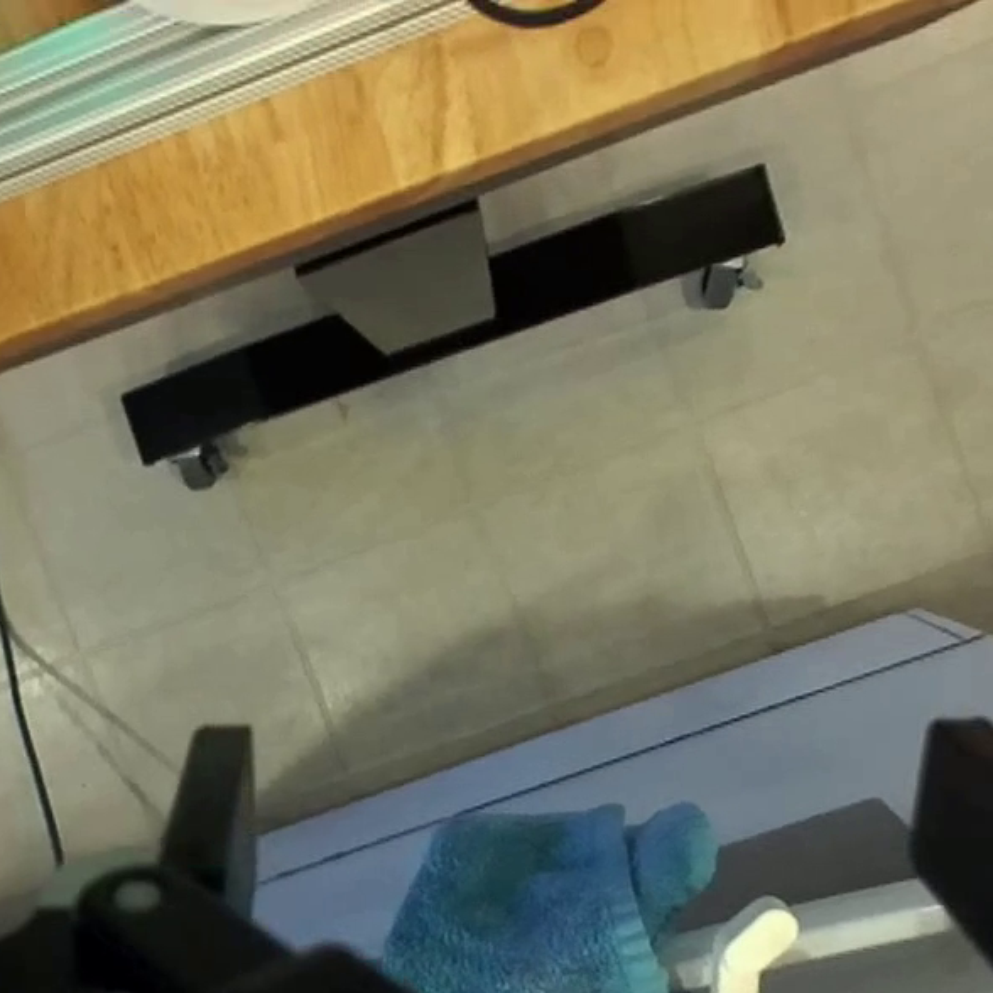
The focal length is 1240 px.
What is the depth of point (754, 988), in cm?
46.1
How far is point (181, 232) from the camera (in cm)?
50.3
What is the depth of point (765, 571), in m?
1.199
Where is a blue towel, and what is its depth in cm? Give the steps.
Position in the image: (548, 892)
Endpoints: (385, 942), (668, 920)
Size in pixels = √((668 − 385)² + (942 − 920)²) = 284 px
True size ≈ 12.3 cm
Distance = focal length × true size / size in pixels = 1240 × 12.3 / 284 = 53.7 cm
